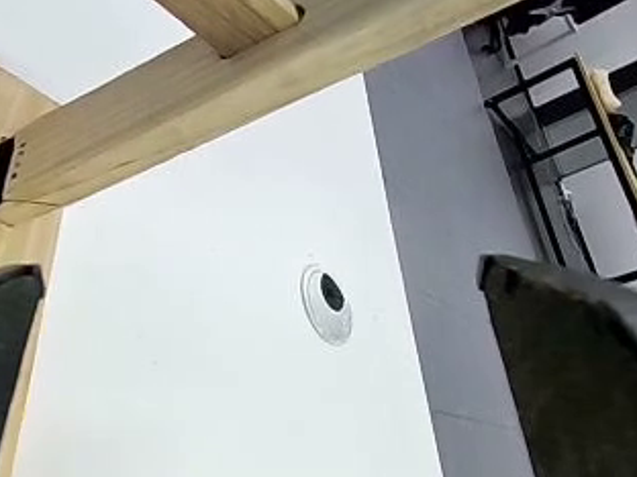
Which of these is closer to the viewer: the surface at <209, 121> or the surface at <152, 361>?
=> surface at <209, 121>
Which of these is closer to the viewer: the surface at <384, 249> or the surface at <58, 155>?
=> surface at <58, 155>
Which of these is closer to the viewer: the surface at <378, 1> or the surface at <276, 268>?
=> surface at <378, 1>
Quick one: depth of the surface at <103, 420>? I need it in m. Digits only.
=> 0.232
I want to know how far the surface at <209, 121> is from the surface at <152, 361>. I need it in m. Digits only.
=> 0.124
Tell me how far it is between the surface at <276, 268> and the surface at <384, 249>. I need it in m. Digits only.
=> 0.137
